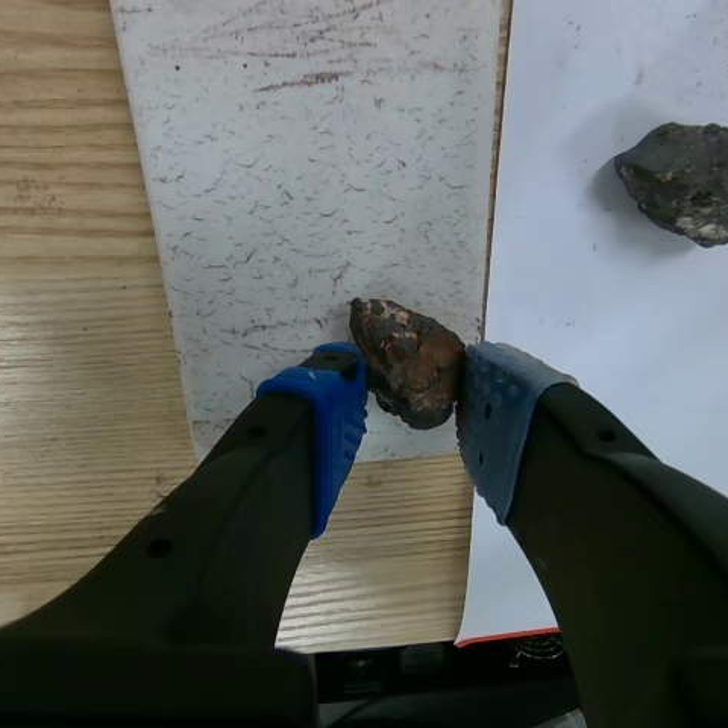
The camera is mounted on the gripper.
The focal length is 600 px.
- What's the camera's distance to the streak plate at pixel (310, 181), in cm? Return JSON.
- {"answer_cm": 10.4}
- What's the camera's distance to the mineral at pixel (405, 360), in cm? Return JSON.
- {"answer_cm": 12.5}
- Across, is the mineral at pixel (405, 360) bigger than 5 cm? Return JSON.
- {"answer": false}
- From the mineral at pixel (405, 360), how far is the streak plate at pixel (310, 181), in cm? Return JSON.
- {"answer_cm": 4.2}
